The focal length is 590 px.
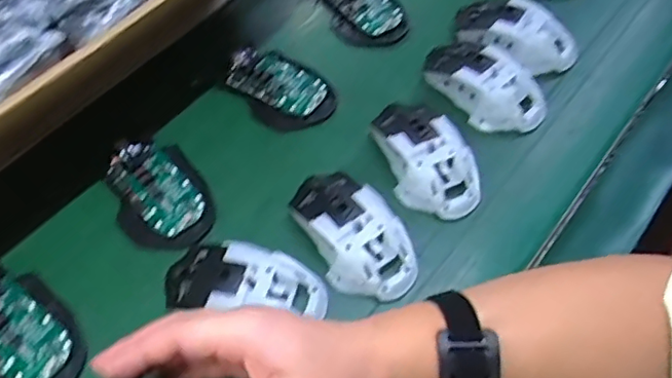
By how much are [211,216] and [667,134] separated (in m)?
0.391

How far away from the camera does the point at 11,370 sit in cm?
40.0

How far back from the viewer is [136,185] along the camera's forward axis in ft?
1.575

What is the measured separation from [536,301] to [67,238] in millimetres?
359

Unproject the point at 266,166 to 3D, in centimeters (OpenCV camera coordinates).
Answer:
(-6.1, -1.9, 51.4)

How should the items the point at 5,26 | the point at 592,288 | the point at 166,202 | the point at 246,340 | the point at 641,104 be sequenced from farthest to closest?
the point at 641,104 > the point at 166,202 > the point at 5,26 > the point at 592,288 > the point at 246,340

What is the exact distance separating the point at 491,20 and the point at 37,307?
449mm

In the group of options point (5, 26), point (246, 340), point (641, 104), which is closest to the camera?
point (246, 340)

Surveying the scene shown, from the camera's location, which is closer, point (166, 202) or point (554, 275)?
point (554, 275)

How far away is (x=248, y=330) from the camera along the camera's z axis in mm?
321

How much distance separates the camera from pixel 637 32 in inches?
22.03

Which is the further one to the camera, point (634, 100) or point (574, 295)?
point (634, 100)

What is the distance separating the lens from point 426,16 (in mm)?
1437

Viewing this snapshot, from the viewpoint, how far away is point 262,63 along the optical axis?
0.550 meters

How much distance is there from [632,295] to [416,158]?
0.587 feet

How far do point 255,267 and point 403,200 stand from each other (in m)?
0.134

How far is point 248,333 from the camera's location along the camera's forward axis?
1.052 feet

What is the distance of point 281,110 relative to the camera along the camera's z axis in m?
0.522

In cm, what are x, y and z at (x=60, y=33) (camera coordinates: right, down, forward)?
(-20.3, -11.5, 43.1)

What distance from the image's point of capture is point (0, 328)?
41.7 centimetres

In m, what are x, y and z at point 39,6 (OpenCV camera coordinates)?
(-0.214, -0.132, 0.423)

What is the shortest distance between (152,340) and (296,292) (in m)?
0.122

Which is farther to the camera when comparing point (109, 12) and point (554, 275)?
point (109, 12)
